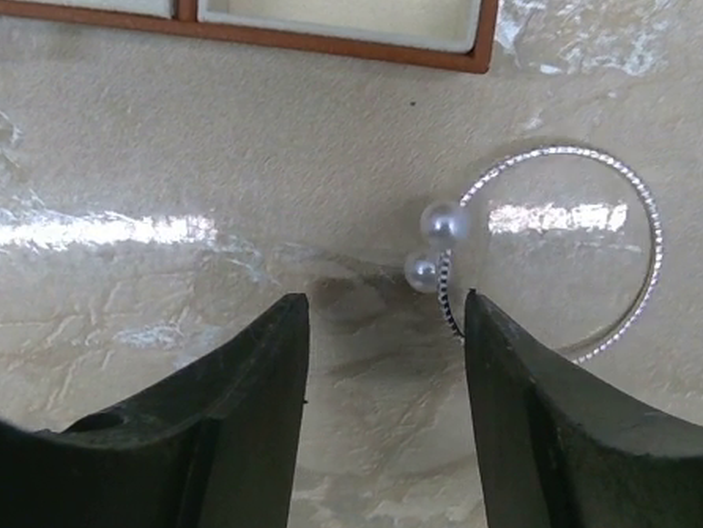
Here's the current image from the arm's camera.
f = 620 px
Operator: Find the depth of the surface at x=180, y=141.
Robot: About 15.0 centimeters.
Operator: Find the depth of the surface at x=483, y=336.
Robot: About 12.5 centimeters.
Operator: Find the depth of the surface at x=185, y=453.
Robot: About 6.5 centimeters.
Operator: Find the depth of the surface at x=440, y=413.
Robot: About 17.2 centimeters.
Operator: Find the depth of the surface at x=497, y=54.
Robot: About 14.0 centimeters.
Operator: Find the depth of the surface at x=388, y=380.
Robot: About 17.0 centimeters.
